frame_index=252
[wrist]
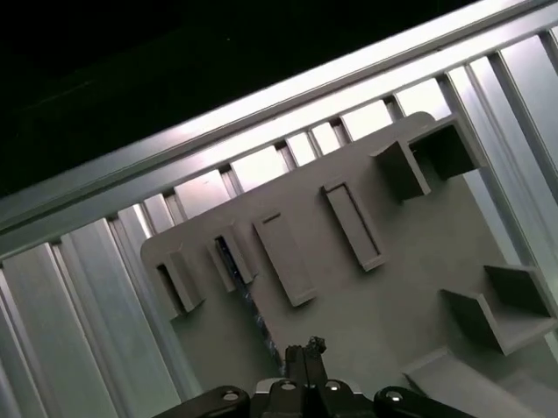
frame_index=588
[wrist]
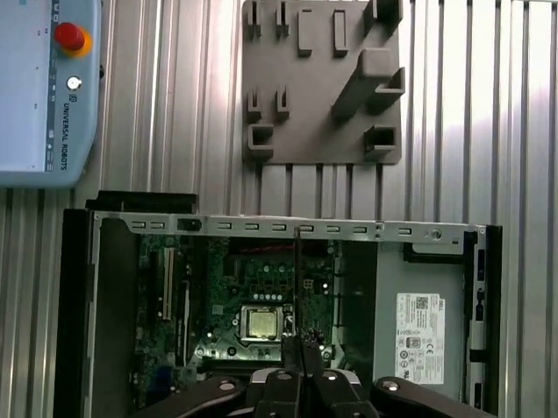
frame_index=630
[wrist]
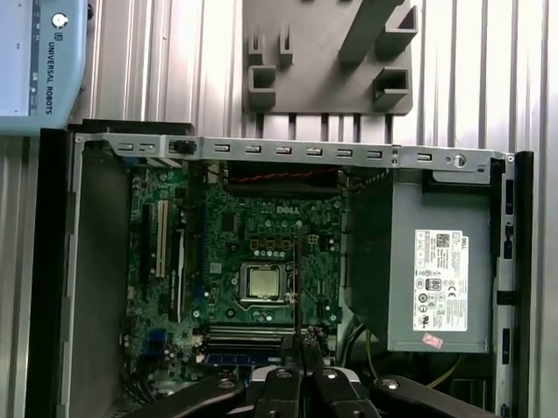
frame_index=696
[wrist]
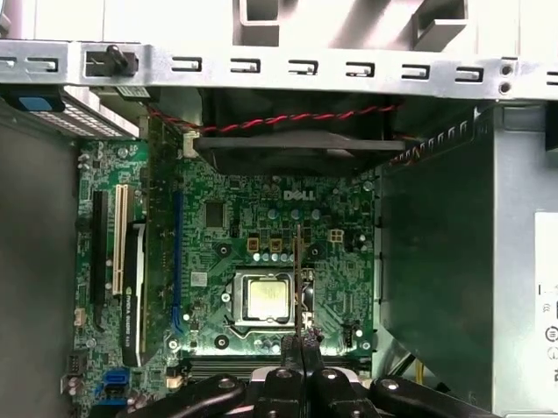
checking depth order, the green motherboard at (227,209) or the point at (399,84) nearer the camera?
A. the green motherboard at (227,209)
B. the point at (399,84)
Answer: B
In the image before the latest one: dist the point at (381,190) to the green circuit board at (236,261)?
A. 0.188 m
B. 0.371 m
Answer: A
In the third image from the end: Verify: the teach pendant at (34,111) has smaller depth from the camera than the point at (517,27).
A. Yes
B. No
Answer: A
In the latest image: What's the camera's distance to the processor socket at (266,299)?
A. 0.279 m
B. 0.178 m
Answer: A
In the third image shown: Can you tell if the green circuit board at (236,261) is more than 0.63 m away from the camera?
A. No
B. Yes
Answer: A
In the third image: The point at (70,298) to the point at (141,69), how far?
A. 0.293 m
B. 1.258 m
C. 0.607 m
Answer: A
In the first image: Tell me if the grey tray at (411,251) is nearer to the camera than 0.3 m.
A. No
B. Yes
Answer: B
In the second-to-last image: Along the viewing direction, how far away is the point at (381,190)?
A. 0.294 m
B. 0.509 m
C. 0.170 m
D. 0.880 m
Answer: A
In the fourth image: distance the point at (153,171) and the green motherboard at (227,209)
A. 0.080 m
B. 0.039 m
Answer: A
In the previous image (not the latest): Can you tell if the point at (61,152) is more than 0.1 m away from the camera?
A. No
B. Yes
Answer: B
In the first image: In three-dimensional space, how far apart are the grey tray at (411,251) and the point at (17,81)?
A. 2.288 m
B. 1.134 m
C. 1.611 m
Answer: B
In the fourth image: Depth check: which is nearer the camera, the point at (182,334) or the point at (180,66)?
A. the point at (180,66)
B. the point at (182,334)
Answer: A
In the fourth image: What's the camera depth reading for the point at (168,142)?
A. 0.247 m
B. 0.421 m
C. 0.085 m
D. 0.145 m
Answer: A
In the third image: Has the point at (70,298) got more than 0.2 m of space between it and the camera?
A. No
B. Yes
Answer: B
